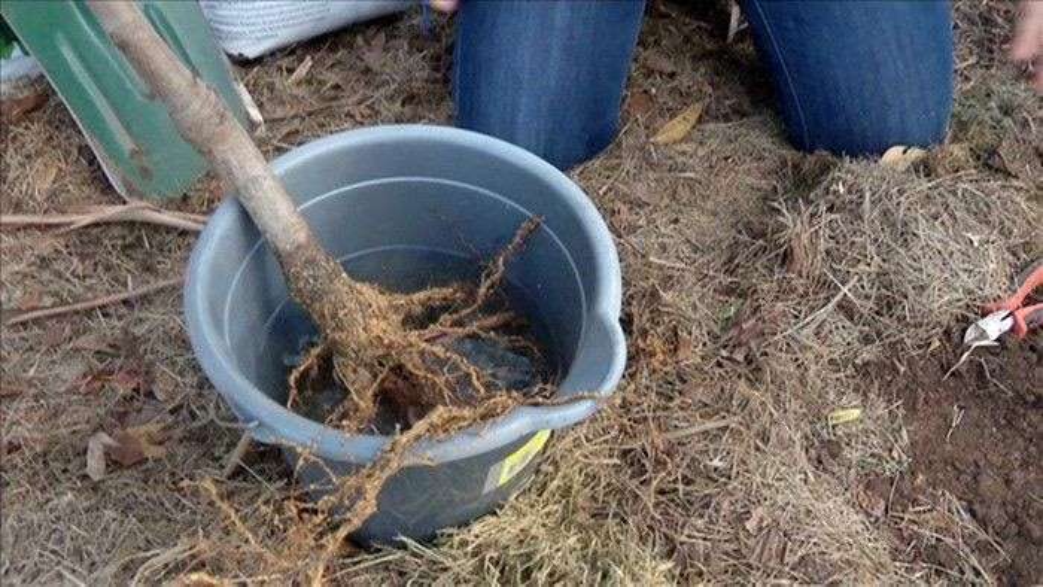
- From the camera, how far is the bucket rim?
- About 1.10 metres
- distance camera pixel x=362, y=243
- About 1.32 metres
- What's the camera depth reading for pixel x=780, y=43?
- About 1.49 metres
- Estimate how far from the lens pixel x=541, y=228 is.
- About 1.25 metres
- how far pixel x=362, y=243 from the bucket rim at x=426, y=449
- About 0.28 metres
